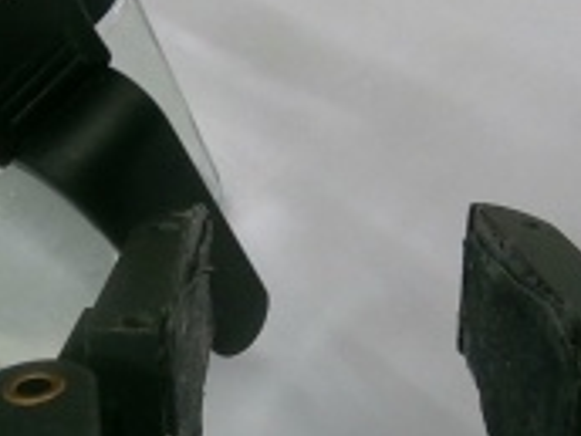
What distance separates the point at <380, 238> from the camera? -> 6.5 in
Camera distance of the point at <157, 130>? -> 3.9 in
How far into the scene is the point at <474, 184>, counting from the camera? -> 6.6 in
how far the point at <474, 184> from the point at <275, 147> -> 2.0 in
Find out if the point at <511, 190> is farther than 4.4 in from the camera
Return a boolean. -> true
